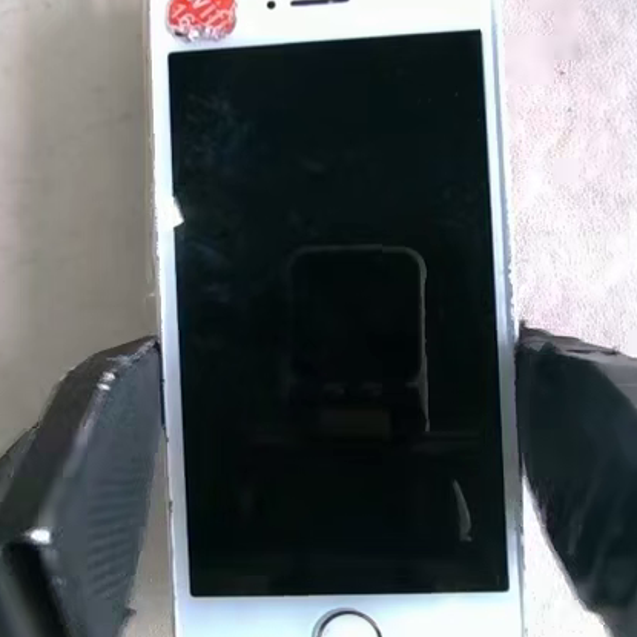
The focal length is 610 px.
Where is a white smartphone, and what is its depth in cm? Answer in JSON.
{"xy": [330, 191], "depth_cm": 9.5}
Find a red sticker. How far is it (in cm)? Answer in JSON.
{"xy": [203, 6], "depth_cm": 9.8}
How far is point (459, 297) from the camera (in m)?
0.093
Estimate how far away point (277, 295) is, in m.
0.095
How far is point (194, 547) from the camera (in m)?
0.094
